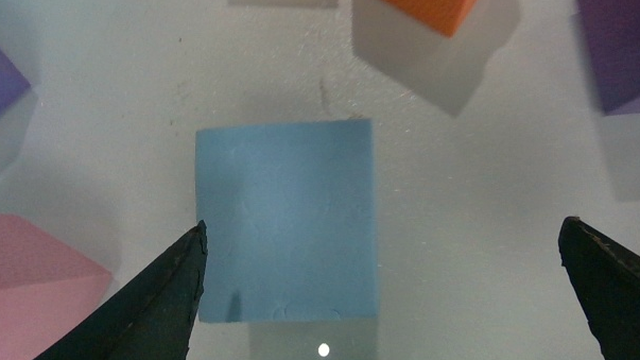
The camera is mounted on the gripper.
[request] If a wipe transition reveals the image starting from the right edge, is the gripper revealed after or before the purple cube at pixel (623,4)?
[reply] After.
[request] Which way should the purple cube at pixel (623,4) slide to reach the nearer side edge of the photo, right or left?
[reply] Right.
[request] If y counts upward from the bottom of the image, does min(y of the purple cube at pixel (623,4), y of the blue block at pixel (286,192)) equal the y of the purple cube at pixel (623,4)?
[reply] No.
